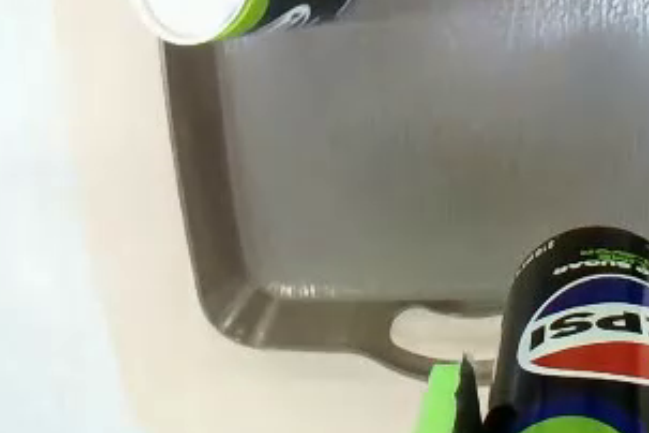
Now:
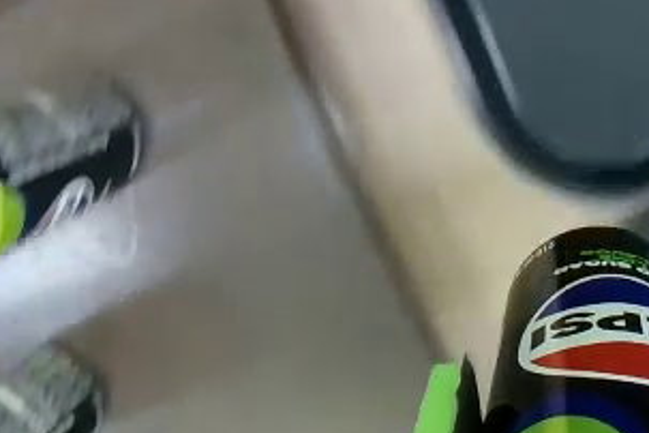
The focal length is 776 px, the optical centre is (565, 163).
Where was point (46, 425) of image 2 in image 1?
out of view
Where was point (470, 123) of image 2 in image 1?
out of view
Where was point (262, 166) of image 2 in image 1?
out of view
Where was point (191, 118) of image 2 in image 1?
out of view
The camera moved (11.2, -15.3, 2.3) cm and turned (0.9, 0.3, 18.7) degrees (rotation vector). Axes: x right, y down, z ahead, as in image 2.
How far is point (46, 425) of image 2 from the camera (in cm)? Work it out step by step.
Same point in image 1: out of view, so can't triangulate
Depth by eye ~ 27.8 cm
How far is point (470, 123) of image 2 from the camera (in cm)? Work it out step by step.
Same point in image 1: out of view, so can't triangulate
Depth by eye ~ 31.5 cm
